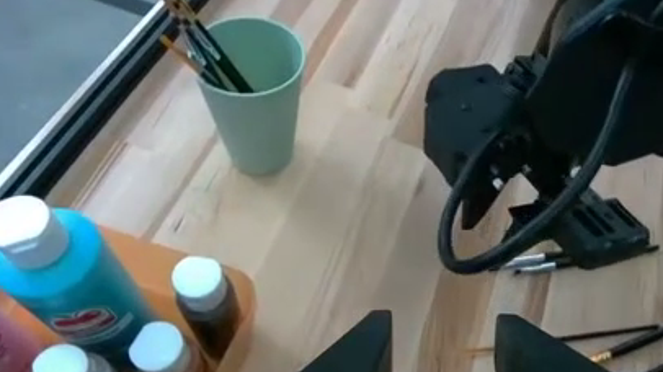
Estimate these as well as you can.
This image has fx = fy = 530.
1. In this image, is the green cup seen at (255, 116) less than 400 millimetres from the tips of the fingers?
yes
